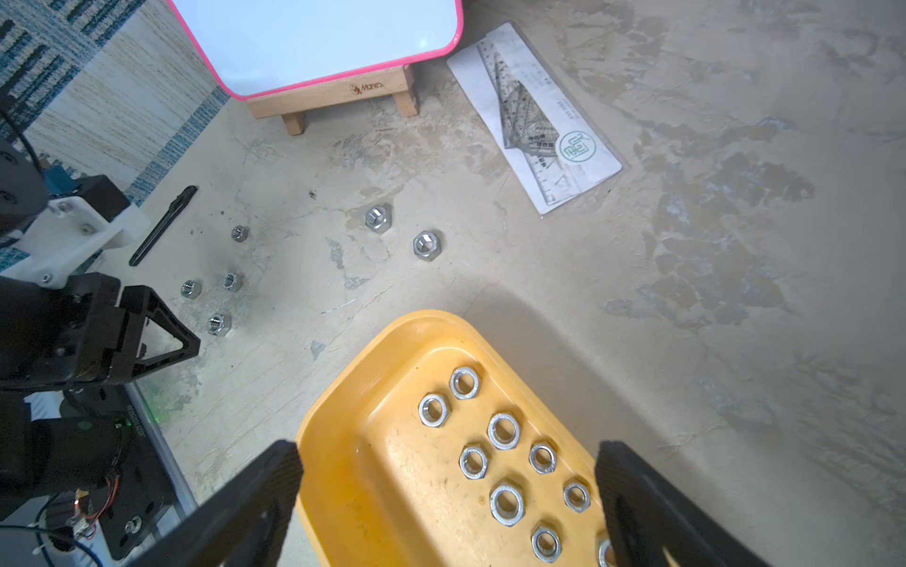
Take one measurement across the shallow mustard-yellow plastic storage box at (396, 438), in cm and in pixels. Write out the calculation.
True size ≈ 18.6 cm
Opposite edges: (297, 438), (574, 438)
Size in pixels = 574 - 297 = 277 px
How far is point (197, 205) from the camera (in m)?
0.426
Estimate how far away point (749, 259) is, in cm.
23.9
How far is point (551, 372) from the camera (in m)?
0.255
